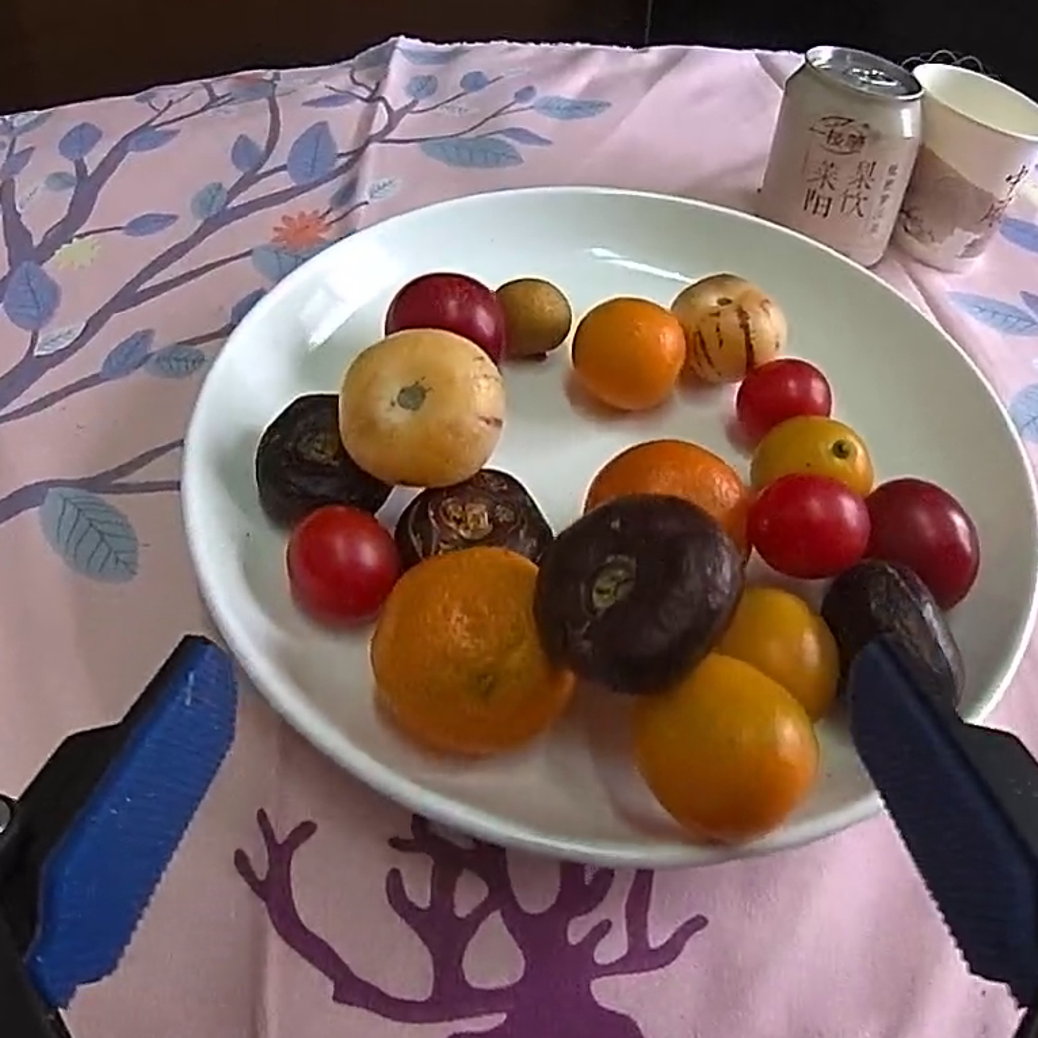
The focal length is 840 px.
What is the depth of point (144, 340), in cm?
29.7
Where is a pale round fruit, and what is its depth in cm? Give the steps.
Pixel: (427, 392)
Opposite edges: (339, 407), (504, 407)
Size in the image = 504 - 339 = 165 px
Real size ≈ 4.2 cm
Depth = focal length · real size / size in the image = 840 · 4.2 / 165 = 21.4 cm
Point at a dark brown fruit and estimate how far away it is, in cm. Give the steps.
Pixel: (637, 587)
Opposite edges: (586, 679), (686, 500)
Size in the image = √((686 - 586)² + (679 - 500)²) = 205 px
Real size ≈ 4.0 cm
Depth = focal length · real size / size in the image = 840 · 4.0 / 205 = 16.4 cm
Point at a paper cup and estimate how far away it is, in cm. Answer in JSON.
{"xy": [984, 134], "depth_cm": 30.5}
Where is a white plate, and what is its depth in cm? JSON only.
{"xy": [569, 796], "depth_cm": 17.8}
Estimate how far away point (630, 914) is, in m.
0.171
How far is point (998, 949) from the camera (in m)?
0.061
